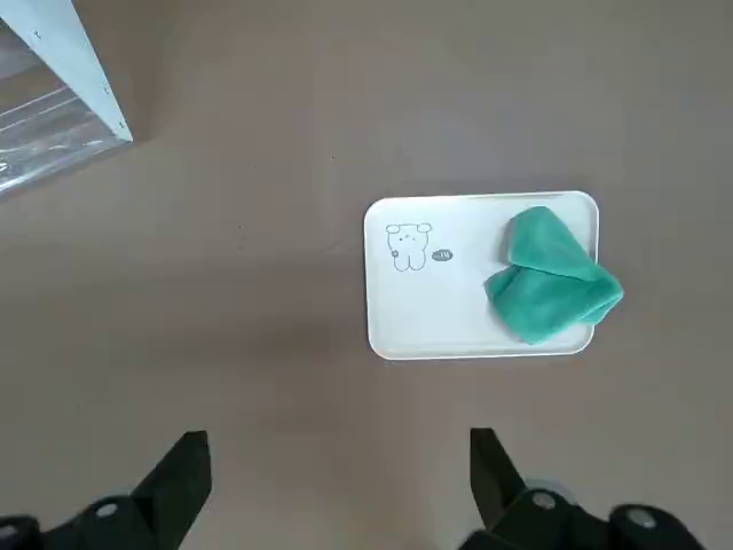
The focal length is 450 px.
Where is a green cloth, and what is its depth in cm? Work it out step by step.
Pixel: (553, 289)
Edge pixels: (504, 320), (581, 247)
Span in the image = sqrt((581 - 504)^2 + (320 - 247)^2) = 106 px
True span: about 13.3 cm
Distance from the camera = focal length * true span / span in the image = 450 * 13.3 / 106 = 56.5 cm
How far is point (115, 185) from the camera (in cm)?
59.0
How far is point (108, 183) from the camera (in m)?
0.590
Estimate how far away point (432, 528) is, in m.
0.657
